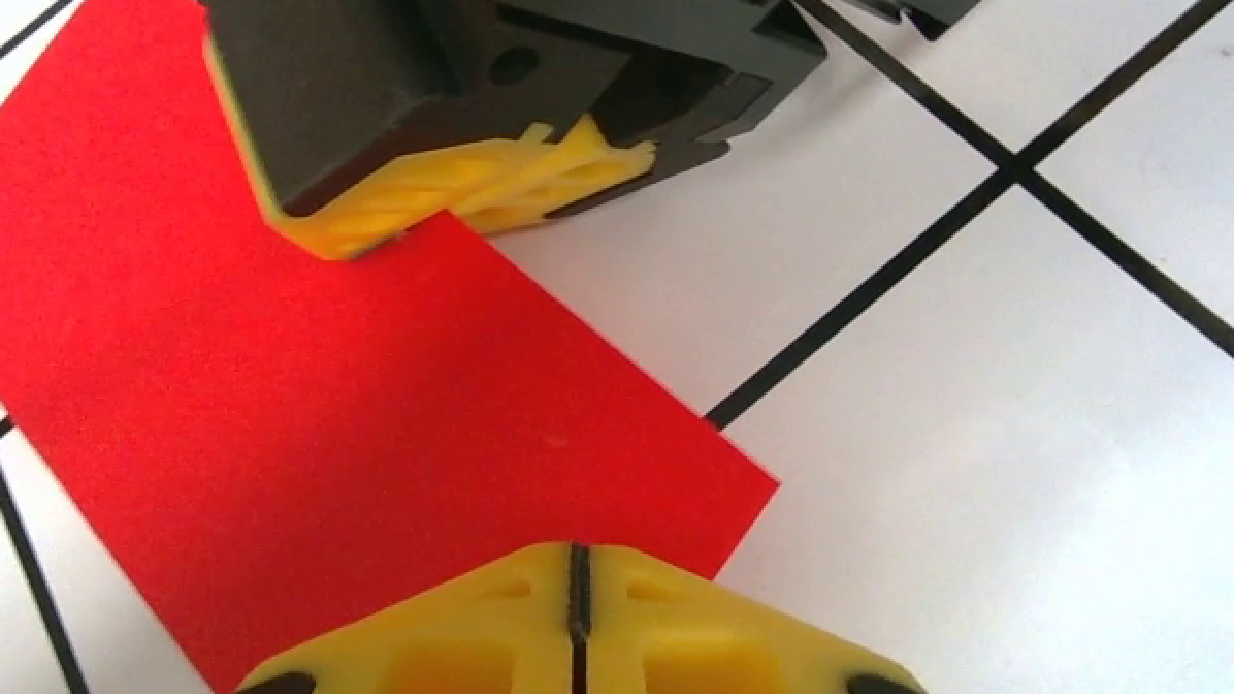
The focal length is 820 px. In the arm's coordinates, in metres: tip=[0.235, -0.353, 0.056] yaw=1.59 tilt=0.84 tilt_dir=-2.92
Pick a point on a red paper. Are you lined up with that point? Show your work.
Red paper: at (296, 438)
Going straight down, the gripper lands at: (641, 586)
Gap right in the picture ≈ -0.059 m
Gap up in the picture ≈ 0.024 m
Picture right, in the arm's axes = (cos(yaw), sin(yaw)) = (cos(1.59), sin(1.59)) = (-0.019, 1.000)
Picture up, in the arm's axes = (-sin(yaw), cos(yaw)) = (-1.000, -0.019)
Move = gap right * picture right + gap up * picture up = -0.059 * (-0.019, 1.000) + 0.024 * (-1.000, -0.019) = (-0.023, -0.059) m
Target = tip + move = (0.235, -0.353) + (-0.023, -0.059) = (0.212, -0.412) m
Length of the move = sqrt((-0.023)^2 + (-0.059)^2) = 0.063 m
Lined up (within 0.02 m)? 0.063 >= 0.02, so no
